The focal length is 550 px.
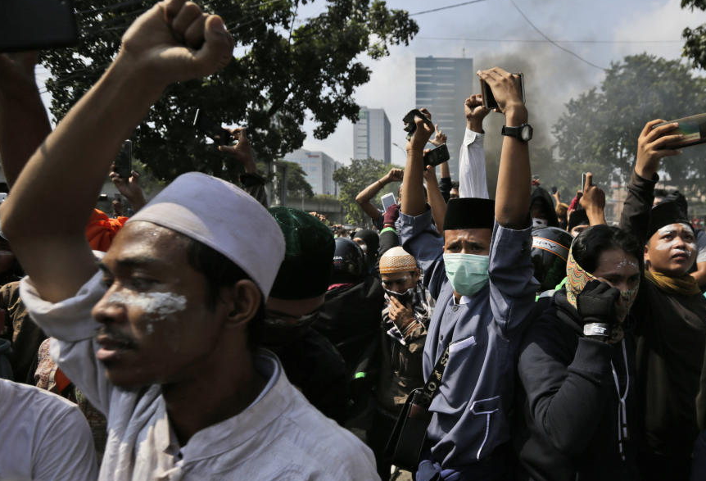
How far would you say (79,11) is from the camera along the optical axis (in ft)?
37.5

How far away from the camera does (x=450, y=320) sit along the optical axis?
104 inches

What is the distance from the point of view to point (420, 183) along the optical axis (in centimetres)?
327

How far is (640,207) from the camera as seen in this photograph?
2.70 meters

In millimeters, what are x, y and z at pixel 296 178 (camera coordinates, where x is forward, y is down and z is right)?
(70052, -7880, -7192)

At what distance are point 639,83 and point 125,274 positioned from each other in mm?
67112

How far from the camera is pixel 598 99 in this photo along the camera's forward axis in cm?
6094

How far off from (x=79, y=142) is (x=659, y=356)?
2.71m

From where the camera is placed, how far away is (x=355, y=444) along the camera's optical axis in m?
1.20

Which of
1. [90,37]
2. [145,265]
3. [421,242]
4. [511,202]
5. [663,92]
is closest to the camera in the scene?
[145,265]

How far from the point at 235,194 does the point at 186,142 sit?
14.1 m

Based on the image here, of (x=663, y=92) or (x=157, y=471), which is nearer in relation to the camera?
(x=157, y=471)

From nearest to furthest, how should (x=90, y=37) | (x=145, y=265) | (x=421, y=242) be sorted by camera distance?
1. (x=145, y=265)
2. (x=421, y=242)
3. (x=90, y=37)

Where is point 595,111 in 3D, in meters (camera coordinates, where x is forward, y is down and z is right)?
(61.14, -14.37, 27.08)

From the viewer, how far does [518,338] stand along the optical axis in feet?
7.86

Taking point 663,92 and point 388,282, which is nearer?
point 388,282

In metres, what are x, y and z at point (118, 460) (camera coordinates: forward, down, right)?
(1.26, 0.50, -0.54)

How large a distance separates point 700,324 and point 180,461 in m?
2.68

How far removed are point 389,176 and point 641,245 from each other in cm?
292

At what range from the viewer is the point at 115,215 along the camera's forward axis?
8.84m

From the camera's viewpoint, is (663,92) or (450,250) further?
(663,92)

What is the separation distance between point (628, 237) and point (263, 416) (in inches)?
71.7

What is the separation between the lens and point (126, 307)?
3.79 ft
